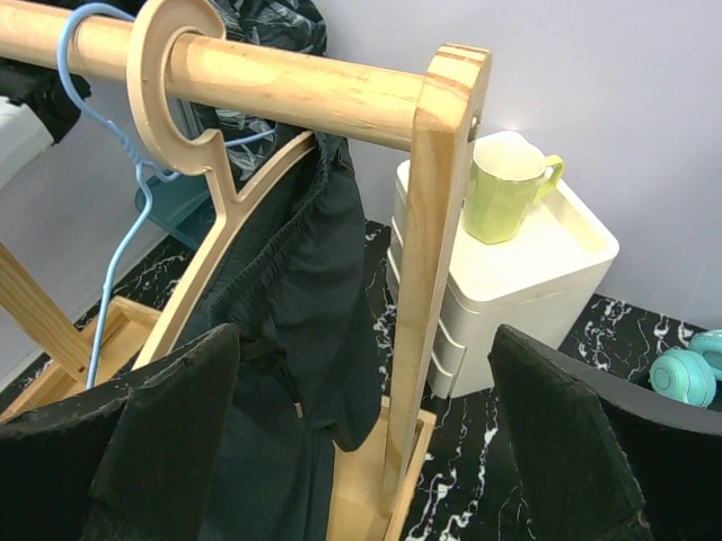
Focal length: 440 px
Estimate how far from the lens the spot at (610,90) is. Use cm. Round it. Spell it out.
Fifty-eight centimetres
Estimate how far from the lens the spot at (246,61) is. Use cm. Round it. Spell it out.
Eighteen centimetres
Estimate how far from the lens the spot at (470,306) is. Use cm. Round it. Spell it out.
Fifty-one centimetres
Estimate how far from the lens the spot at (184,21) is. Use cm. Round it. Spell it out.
Nineteen centimetres
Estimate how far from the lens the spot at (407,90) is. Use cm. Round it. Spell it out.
Sixteen centimetres
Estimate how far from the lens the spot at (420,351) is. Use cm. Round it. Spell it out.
Twenty-five centimetres
